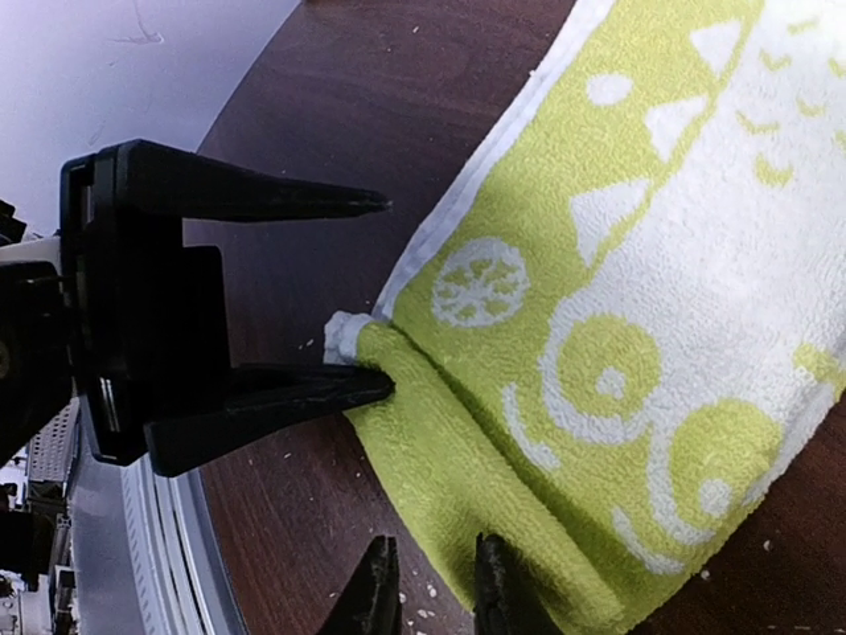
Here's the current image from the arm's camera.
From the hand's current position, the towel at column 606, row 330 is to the right.
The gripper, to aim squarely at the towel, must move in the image up.
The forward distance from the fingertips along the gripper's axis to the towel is 2.7 cm.
